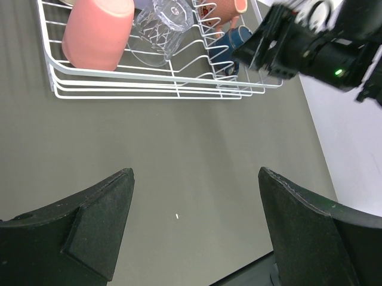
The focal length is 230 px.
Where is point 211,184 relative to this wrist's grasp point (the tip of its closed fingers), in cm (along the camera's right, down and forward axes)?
(3.1, 5.6, 27.5)

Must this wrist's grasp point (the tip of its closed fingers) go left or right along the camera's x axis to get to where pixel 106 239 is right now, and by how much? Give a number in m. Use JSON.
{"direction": "left", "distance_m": 0.041}

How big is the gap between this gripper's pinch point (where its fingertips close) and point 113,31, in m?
0.204

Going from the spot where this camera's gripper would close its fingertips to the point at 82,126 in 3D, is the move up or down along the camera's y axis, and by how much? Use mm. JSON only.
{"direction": "up", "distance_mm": 42}

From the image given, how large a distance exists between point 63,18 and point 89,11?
0.143m

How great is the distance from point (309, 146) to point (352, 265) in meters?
0.678

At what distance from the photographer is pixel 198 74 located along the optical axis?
0.480m

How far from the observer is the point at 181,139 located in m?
0.413

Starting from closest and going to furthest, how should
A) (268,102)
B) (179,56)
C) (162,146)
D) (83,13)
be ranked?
(83,13) → (162,146) → (179,56) → (268,102)

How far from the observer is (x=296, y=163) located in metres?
0.605

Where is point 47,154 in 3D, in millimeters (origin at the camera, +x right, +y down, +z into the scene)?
(-183, 13, 287)

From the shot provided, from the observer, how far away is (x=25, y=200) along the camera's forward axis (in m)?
0.263

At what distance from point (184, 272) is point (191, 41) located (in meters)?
0.436

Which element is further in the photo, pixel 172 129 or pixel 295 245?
pixel 172 129

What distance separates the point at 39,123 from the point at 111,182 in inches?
9.37

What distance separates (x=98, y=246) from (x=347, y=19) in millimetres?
343

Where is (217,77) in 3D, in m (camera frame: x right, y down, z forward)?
(0.049, -0.142, 0.504)

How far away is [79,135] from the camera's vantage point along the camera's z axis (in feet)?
1.035

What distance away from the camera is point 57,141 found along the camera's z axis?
0.298 m

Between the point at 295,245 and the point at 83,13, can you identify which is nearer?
the point at 295,245

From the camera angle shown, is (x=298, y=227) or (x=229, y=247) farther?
(x=229, y=247)

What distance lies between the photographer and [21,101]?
0.939 feet

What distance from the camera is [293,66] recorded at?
34.3 centimetres

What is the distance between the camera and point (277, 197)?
11.3 centimetres

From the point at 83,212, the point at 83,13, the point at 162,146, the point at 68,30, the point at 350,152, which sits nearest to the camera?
the point at 83,212

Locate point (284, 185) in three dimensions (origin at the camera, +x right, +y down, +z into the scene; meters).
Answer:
(0.042, 0.020, 0.108)

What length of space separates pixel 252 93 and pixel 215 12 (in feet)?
0.671
